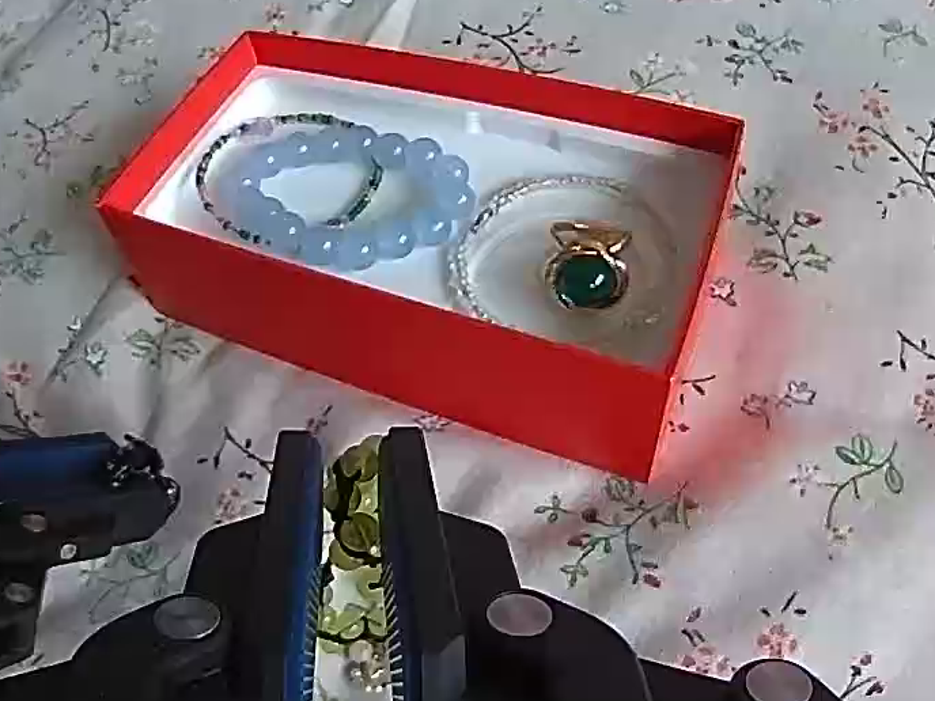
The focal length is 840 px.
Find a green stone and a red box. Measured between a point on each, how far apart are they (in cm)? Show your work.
Green stone: at (587, 281), depth ~ 21.2 cm
Red box: at (519, 386), depth ~ 21.0 cm
Offset in the image plane ~ 3.2 cm
Depth offset = 21.2 - 21.0 = 0.2 cm
Distance = sqrt(offset in the image plane**2 + depth offset**2) = sqrt(3.2**2 + 0.2**2) = 3.2 cm
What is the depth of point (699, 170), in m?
0.233
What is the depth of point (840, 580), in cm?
17.7
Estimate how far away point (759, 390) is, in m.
0.226
